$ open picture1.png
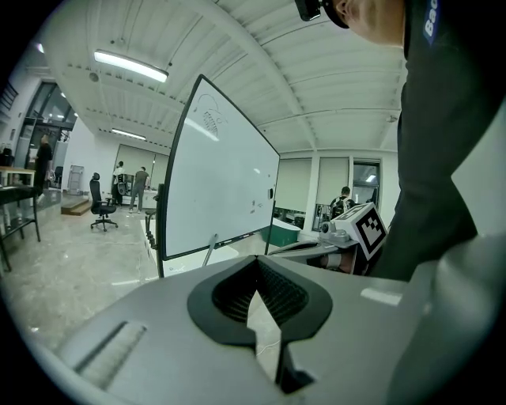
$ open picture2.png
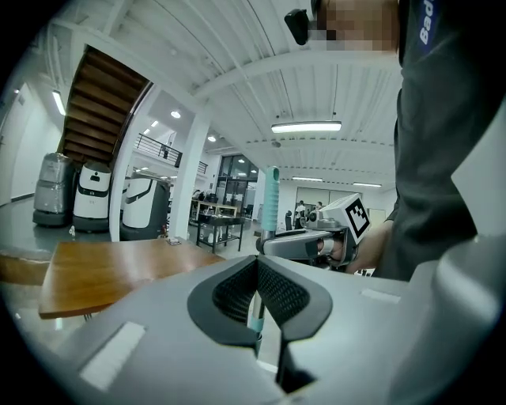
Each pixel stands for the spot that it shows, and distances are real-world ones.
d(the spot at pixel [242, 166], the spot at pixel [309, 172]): 292 cm
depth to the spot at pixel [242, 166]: 535 cm
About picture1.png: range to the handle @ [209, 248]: 61 cm
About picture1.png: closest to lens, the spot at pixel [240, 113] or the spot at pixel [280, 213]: The spot at pixel [240, 113]
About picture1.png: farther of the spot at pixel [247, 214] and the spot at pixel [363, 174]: The spot at pixel [363, 174]
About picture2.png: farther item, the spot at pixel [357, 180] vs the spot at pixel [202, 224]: The spot at pixel [357, 180]
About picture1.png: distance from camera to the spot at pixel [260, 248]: 261 cm
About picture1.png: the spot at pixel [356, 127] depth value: 185 cm
